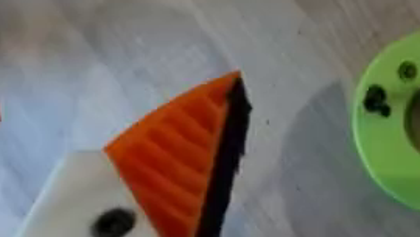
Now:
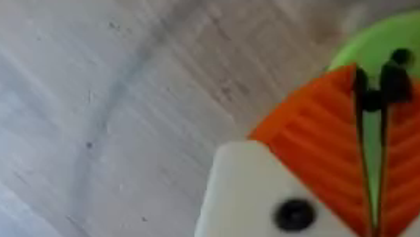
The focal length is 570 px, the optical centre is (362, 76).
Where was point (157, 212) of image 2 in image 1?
[311, 184]
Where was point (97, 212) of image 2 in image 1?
[264, 177]
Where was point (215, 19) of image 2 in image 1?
[376, 33]
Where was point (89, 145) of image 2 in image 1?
[268, 122]
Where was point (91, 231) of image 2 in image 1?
[257, 192]
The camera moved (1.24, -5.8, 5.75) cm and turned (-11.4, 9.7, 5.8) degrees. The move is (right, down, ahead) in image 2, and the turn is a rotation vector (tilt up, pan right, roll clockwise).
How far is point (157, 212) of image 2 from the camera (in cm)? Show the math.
In image 1: (311, 184)
Lens distortion: small
Corrected for the turn = (311, 184) rotated by (11.4, -9.7, -5.8) degrees = (219, 80)
Shift in y = 80 − 212 = -132 px
Pixels from centre = 80 − 76 = 4 px
Depth = (focal length × move down − pixels from centre × move ahead) ÷ shift = (570 × (-5.8) − 4 × 5.75) ÷ (-132) = (-3306 − 23) ÷ (-132) = -3329 ÷ (-132) = 25.2 cm
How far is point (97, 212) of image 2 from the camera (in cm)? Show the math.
In image 1: (264, 177)
Lens distortion: small
Corrected for the turn = (264, 177) rotated by (11.4, -9.7, -5.8) degrees = (169, 79)
Shift in y = 79 − 212 = -133 px
Pixels from centre = 79 − 76 = 3 px
Depth = (focal length × move down − pixels from centre × move ahead) ÷ shift = (570 × (-5.8) − 3 × 5.75) ÷ (-133) = (-3306 − 17.25) ÷ (-133) = -3323.25 ÷ (-133) = 25.0 cm
